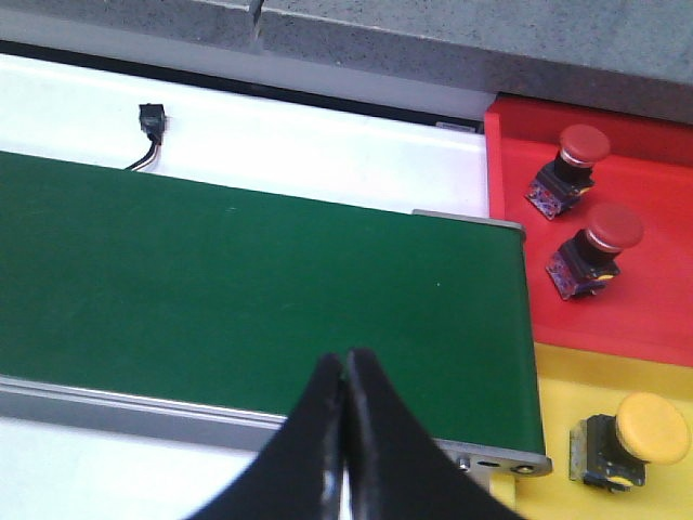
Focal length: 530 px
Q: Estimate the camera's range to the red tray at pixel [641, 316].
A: Around 0.410 m
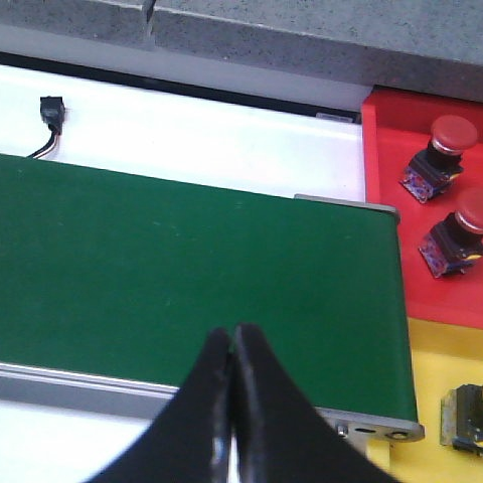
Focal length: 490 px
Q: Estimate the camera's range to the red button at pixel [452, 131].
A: Around 0.412 m
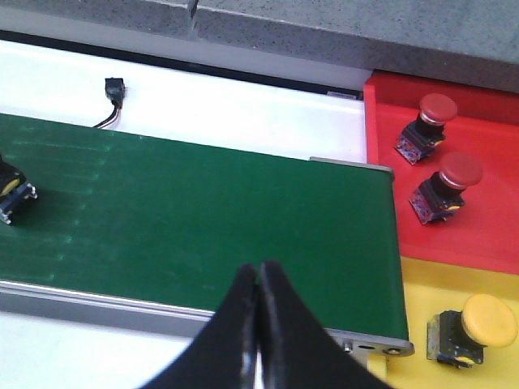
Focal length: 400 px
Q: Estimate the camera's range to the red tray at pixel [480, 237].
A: Around 0.410 m
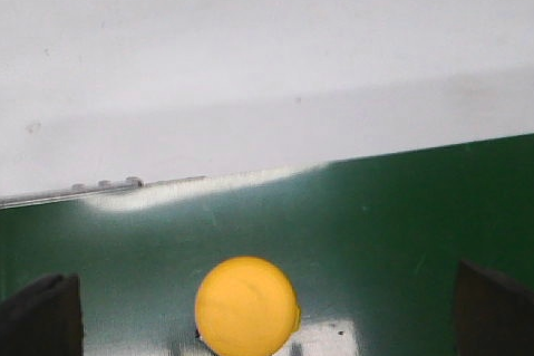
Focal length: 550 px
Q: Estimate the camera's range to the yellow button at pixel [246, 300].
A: Around 0.192 m
